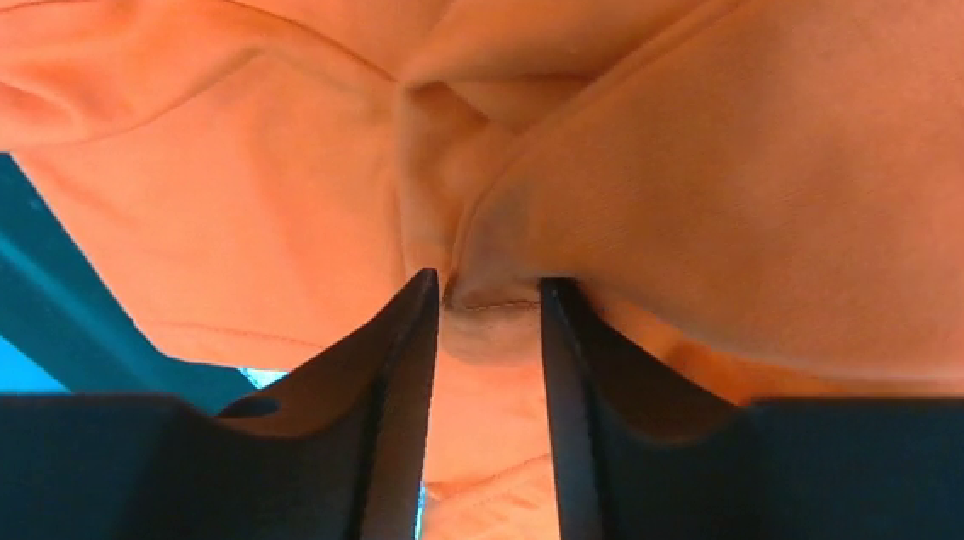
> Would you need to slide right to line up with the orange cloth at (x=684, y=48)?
yep
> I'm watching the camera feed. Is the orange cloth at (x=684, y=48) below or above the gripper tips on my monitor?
above
